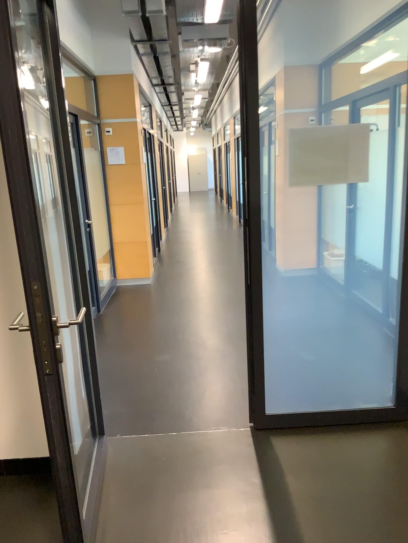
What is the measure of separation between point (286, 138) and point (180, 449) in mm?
1785

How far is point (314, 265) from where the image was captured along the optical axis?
8.09 feet

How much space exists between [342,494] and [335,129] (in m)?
1.78

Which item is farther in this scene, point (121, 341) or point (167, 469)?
point (121, 341)

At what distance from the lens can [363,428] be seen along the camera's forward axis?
8.62 ft

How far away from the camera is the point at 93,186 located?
4875 millimetres

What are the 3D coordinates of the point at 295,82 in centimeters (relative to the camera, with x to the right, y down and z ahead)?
(46, -91, 226)

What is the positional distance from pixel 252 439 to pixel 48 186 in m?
1.76

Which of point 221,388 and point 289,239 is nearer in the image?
point 289,239

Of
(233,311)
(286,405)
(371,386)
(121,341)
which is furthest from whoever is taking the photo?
(233,311)

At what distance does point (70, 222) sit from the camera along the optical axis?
7.38ft

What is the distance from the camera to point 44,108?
7.02 feet

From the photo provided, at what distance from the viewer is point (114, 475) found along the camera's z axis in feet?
7.62

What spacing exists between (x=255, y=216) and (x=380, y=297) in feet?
2.83

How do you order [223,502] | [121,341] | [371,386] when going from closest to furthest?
[223,502]
[371,386]
[121,341]

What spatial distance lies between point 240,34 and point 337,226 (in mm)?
1092

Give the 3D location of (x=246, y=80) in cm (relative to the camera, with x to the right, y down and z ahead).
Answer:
(21, -91, 221)

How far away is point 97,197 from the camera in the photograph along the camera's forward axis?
4.98 meters

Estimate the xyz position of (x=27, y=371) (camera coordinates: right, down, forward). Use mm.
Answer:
(-899, 542, 2316)

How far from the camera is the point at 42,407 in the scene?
1567mm

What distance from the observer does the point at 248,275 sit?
8.11 feet

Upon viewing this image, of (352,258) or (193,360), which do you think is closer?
(352,258)

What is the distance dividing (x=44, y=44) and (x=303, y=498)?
8.10ft
